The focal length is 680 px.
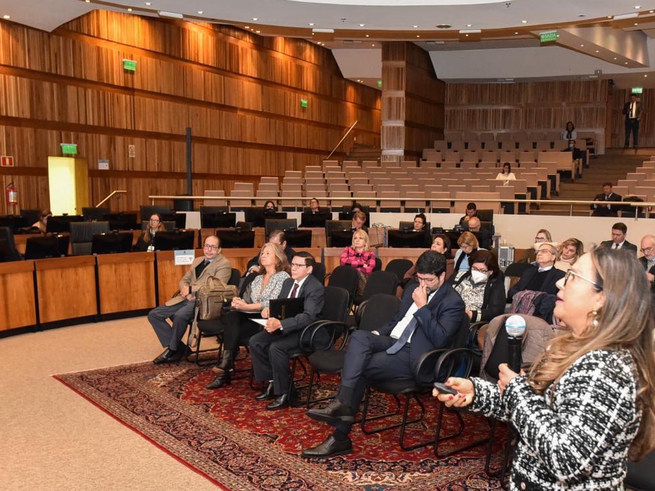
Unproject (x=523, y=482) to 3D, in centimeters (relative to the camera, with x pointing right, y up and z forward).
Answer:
(48, -58, 163)

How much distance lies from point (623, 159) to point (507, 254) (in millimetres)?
12641

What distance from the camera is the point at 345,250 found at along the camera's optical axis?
7648 millimetres

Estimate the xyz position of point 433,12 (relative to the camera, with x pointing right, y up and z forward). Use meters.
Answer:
(1.91, 4.15, 12.25)

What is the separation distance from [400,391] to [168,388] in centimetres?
235

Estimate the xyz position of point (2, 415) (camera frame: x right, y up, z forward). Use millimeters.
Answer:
(-2308, -1224, 5058)

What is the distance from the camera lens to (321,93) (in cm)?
2097

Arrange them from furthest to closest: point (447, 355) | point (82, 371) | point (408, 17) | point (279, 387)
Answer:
point (408, 17)
point (82, 371)
point (279, 387)
point (447, 355)

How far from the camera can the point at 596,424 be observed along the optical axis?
1.42 meters

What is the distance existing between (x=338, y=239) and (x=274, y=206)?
173 inches

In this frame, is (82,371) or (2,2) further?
(2,2)

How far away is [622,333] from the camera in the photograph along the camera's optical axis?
1.48m

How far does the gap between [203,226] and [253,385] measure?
5.94m

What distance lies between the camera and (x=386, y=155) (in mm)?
19040

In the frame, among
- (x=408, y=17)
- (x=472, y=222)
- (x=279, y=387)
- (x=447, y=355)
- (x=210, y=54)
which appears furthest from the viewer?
(x=210, y=54)

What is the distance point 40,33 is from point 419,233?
862cm

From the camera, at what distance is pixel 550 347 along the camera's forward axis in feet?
5.33

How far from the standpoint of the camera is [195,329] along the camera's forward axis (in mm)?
7890

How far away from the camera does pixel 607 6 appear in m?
11.3

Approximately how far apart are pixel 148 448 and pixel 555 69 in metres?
17.7

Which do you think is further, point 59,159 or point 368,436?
point 59,159

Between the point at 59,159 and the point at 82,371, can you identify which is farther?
the point at 59,159

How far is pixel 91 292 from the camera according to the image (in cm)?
839
